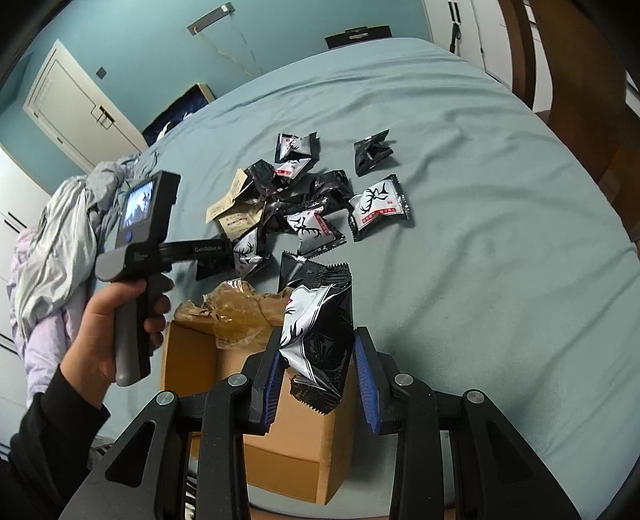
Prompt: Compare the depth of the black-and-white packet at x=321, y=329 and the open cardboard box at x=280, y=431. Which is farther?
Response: the open cardboard box

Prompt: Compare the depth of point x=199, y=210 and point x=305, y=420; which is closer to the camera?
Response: point x=305, y=420

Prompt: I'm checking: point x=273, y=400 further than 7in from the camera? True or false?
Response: false

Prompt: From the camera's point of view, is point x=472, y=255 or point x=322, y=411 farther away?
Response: point x=472, y=255

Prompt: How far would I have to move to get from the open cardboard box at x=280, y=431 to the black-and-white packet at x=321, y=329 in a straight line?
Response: 6.4in

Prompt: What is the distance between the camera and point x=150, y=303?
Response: 7.5in

